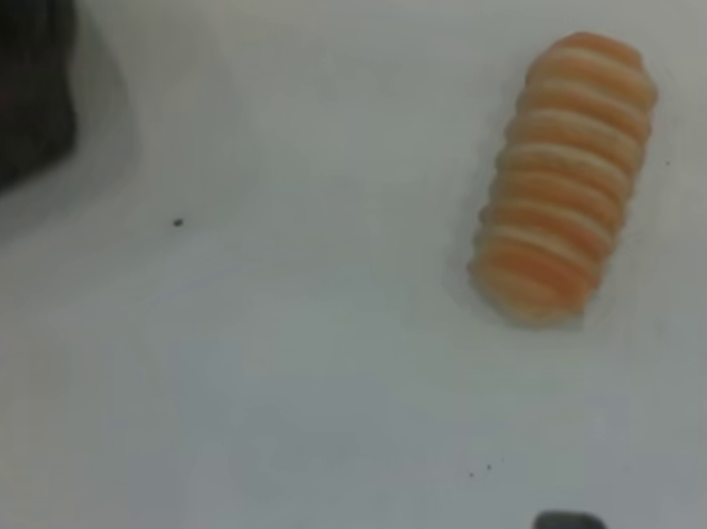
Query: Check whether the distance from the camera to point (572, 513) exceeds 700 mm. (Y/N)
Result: N
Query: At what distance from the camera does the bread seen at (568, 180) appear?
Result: 48.5 cm
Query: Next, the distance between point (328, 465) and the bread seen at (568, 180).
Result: 16.6 cm
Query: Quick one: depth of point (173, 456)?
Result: 48.8 cm
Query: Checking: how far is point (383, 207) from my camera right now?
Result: 53.6 cm
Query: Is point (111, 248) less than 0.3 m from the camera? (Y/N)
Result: N
